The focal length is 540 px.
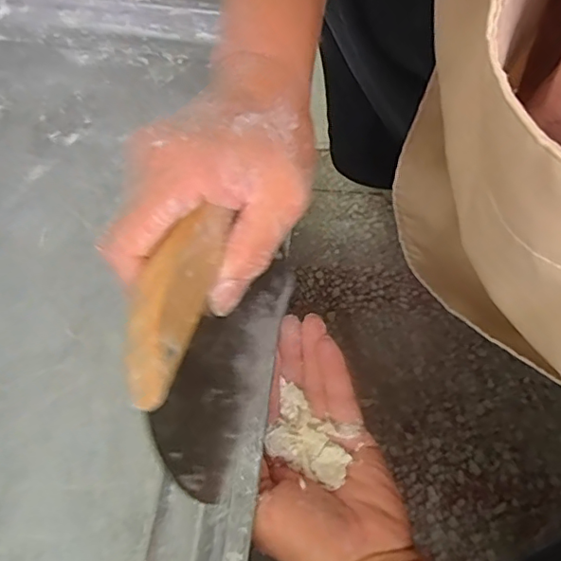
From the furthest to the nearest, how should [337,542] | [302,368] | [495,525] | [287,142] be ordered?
1. [495,525]
2. [302,368]
3. [337,542]
4. [287,142]

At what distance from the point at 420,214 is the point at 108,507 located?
29.4 centimetres

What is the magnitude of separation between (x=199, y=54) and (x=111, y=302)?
0.273 meters

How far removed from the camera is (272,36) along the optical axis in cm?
25.9

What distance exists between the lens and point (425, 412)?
24.14 inches

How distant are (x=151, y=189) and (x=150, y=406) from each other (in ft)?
0.285

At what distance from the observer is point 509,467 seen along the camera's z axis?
0.579 meters

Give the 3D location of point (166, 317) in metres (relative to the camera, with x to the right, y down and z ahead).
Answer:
(-0.044, 0.014, 0.207)

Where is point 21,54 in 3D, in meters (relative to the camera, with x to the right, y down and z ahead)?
(-0.244, -0.213, 0.506)

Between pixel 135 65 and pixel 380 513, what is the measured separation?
43.2cm

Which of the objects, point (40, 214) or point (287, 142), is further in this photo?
point (40, 214)

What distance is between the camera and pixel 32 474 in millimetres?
320

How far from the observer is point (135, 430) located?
0.333 metres

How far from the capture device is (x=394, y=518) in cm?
29.8

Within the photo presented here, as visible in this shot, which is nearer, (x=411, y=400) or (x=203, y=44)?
(x=203, y=44)

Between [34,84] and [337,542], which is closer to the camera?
[337,542]

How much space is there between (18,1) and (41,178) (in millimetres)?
214

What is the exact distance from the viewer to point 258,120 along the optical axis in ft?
0.792

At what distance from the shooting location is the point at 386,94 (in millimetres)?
417

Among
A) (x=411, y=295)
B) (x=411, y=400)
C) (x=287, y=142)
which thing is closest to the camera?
(x=287, y=142)

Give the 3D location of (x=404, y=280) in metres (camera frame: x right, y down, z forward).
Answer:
(0.161, 0.001, 0.698)

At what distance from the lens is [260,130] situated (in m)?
0.241

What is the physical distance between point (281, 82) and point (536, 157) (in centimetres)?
16.8
